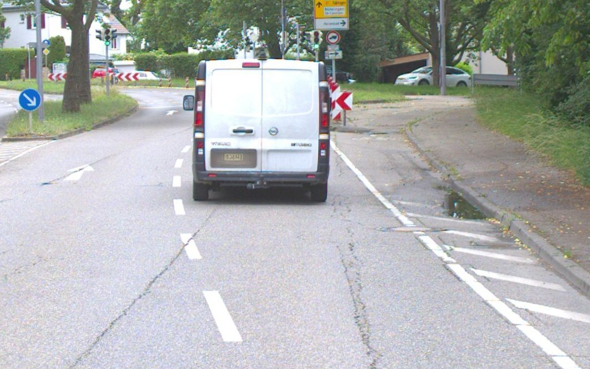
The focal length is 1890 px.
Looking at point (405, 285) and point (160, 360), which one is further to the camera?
point (405, 285)

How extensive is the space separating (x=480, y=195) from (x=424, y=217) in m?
4.94

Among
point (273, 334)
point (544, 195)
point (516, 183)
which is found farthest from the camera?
point (516, 183)

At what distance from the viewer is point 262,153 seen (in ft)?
80.8

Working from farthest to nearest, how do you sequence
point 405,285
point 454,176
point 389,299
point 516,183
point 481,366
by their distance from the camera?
point 454,176, point 516,183, point 405,285, point 389,299, point 481,366

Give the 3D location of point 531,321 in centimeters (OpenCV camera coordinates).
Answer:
(164, 94, 1326)

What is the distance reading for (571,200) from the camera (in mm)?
24986

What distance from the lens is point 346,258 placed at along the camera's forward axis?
1784 centimetres

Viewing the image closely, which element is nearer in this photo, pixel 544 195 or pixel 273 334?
pixel 273 334

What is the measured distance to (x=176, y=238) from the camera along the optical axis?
19906mm

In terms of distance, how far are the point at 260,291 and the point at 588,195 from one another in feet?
39.4

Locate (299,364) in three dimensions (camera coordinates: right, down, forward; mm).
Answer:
(24, 1024, 10920)

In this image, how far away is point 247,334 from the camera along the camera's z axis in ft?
40.4

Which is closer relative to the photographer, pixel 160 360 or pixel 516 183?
pixel 160 360

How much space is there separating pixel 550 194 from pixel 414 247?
753 centimetres

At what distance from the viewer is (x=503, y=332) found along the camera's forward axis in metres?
12.6

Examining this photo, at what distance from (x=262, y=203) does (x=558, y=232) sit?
631cm

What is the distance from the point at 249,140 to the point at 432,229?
4107 millimetres

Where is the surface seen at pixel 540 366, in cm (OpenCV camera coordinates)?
(141, 104, 1101)

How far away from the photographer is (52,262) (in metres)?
17.2

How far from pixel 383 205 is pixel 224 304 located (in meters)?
11.5

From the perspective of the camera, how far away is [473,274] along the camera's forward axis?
54.5ft

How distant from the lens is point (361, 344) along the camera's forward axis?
38.7ft
